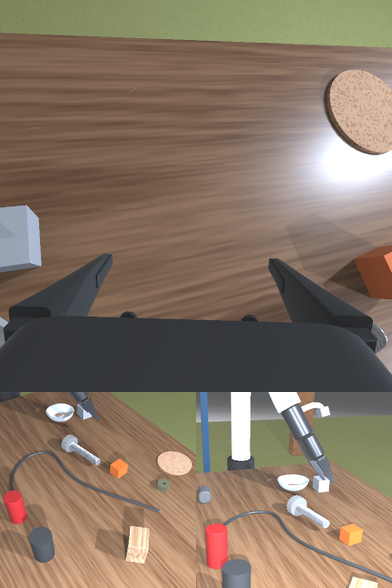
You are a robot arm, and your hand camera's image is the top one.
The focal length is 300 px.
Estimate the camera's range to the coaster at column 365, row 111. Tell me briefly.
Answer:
I'd estimate 0.314 metres.
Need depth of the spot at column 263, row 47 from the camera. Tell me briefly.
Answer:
Around 0.302 metres.
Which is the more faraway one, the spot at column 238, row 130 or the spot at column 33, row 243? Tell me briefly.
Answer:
The spot at column 238, row 130 sits farther back.
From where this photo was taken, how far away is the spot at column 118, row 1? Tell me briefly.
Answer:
I'd estimate 1.155 metres.
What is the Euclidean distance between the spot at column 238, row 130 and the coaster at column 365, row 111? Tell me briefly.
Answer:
Somewhere around 0.147 metres.
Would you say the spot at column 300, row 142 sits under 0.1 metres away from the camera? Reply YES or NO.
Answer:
NO
